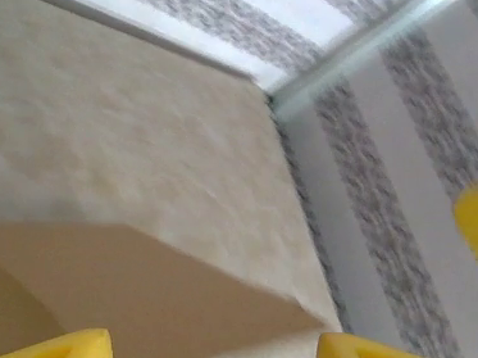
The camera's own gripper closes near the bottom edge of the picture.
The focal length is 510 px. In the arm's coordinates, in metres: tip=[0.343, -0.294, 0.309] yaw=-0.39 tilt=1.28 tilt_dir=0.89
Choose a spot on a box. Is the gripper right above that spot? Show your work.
Box: pixel (104, 290)
Spot straight below the gripper: below the image
Error right in the image ≈ 0.059 m
Error up in the image ≈ 0.089 m
Image right, in the arm's axes = (cos(yaw), sin(yaw)) = (cos(-0.39), sin(-0.39)) = (0.925, -0.380)
Image up, in the arm's axes = (-sin(yaw), cos(yaw)) = (0.380, 0.925)
Move = error right × image right + error up × image up = 0.059 × (0.925, -0.380) + 0.089 × (0.380, 0.925) = (0.088, 0.060) m
New position = tip + move = (0.343, -0.294) + (0.088, 0.060) = (0.431, -0.234) m
Distance to move = √(0.088² + 0.060²) = 0.107 m
Lined up (within 0.02 m)? 0.107 ≥ 0.02, so no
